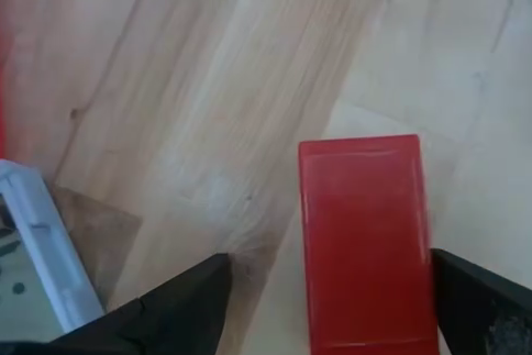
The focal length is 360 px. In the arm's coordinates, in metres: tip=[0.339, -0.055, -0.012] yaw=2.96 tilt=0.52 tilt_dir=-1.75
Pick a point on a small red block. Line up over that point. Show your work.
Small red block: at (368, 252)
Spot straight below the gripper: (331, 263)
Error right in the image ~ 0.009 m
Error up in the image ~ 0.003 m
Image right, in the arm's axes = (cos(yaw), sin(yaw)) = (cos(2.96), sin(2.96)) = (-0.984, 0.181)
Image up, in the arm's axes = (-sin(yaw), cos(yaw)) = (-0.181, -0.984)
Move = error right * image right + error up * image up = 0.009 * (-0.984, 0.181) + 0.003 * (-0.181, -0.984) = (-0.009, -0.001) m
New position = tip + move = (0.339, -0.055) + (-0.009, -0.001) = (0.330, -0.056) m
Distance to move = sqrt((-0.009)**2 + (-0.001)**2) = 0.009 m
Already lined up (within 0.02 m)? 0.009 < 0.02, so yes
